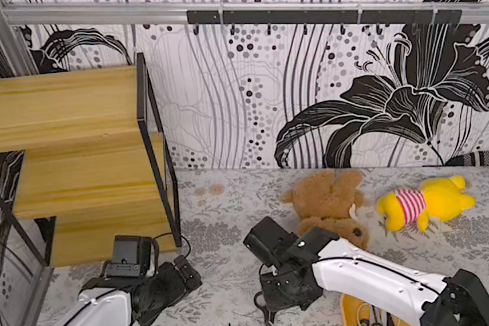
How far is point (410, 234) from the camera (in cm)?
111.1
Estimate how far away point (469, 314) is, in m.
0.602
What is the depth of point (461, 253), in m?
1.071
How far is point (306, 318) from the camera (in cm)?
97.3
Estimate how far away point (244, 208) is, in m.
1.162
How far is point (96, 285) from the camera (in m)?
0.674
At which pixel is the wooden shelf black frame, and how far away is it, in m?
(96, 183), 1.031 m
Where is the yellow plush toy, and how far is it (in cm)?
(419, 211), 108.4 cm
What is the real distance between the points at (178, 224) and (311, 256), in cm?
52.3
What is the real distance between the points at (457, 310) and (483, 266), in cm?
49.5
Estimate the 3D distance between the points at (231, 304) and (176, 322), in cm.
11.4
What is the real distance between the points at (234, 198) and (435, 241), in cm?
47.6
